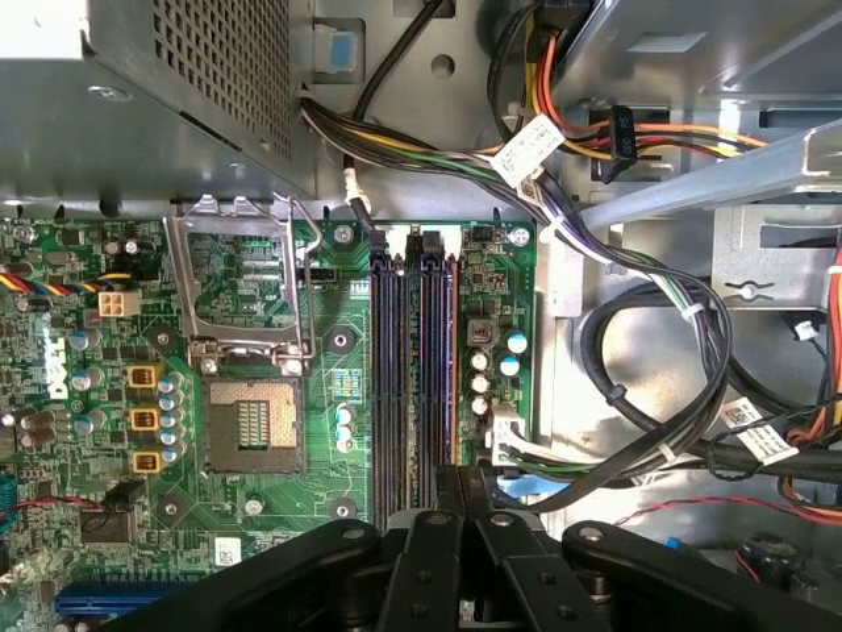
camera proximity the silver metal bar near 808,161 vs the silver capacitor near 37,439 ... silver metal bar
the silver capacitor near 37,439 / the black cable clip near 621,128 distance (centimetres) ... 27.0
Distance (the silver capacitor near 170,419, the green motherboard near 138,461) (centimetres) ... 2.6
